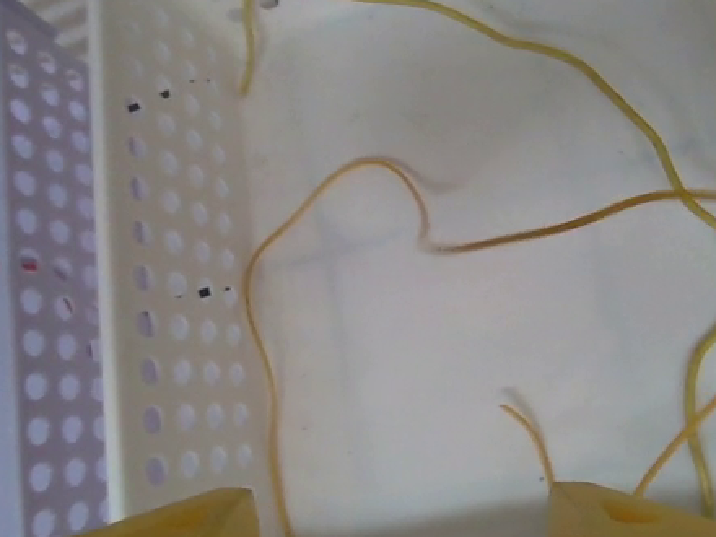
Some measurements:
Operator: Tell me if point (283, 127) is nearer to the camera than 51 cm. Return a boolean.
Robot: True
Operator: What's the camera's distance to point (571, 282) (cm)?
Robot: The depth is 22.4 cm.
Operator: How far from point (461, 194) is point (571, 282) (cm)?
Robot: Best guess: 5.3 cm.
